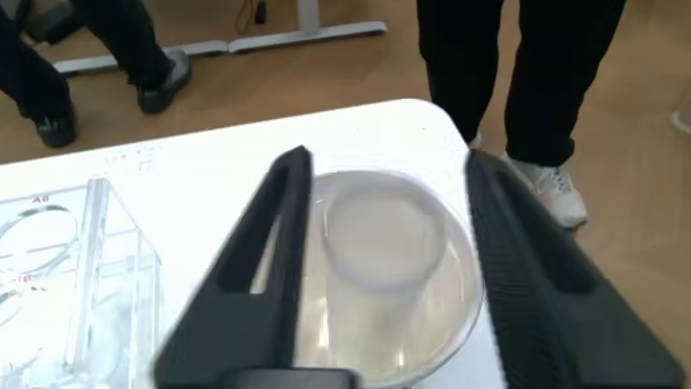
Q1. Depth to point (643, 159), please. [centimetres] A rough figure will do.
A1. ~122 cm.

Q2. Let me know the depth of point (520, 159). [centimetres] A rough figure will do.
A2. ~104 cm.

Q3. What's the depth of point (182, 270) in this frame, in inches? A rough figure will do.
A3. ~9 in.

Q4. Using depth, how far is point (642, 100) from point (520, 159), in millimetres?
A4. ~707 mm.

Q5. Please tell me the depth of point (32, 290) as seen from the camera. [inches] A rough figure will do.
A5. ~7 in.

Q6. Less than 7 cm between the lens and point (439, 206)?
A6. No.

